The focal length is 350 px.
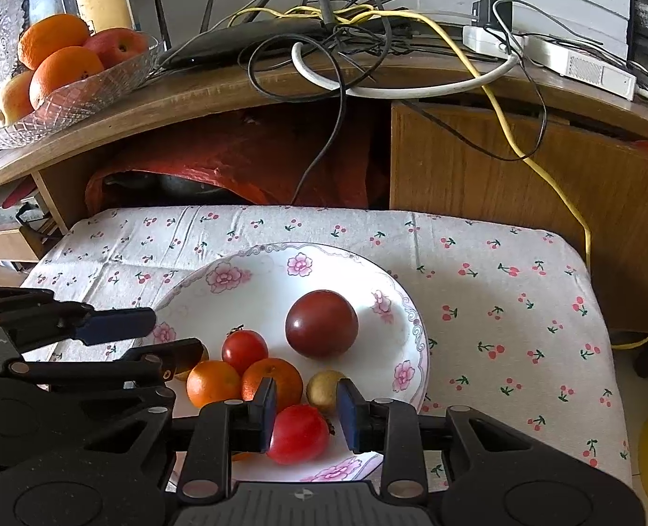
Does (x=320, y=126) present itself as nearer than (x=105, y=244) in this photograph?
No

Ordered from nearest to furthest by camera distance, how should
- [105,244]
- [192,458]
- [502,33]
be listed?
[192,458]
[502,33]
[105,244]

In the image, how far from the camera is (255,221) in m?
0.318

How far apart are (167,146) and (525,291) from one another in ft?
1.331

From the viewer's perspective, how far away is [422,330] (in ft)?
0.610

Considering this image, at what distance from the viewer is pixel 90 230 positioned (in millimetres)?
360

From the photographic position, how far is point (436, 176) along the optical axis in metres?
0.283

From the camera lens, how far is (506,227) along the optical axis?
0.280 meters

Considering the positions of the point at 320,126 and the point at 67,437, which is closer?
the point at 67,437

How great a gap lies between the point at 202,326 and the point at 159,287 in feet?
0.255

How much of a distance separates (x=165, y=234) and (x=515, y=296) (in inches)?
12.68

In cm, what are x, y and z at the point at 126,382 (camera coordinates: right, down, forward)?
(-7.7, 4.5, 11.4)

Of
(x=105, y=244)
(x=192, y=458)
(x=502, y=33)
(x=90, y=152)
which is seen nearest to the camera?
(x=192, y=458)

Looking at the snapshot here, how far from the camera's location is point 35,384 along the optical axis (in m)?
0.083

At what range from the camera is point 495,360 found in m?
0.203

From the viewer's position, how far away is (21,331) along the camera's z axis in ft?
0.360

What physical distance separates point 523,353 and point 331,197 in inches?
10.67

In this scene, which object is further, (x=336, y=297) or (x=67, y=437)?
(x=336, y=297)

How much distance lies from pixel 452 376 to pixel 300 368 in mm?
96

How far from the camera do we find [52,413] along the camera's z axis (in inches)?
2.86

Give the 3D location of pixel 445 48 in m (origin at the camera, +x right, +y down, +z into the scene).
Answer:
(0.137, -0.244, 0.322)

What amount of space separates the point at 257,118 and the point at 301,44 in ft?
0.445

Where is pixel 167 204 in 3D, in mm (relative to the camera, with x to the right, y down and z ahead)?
(-195, -77, 405)
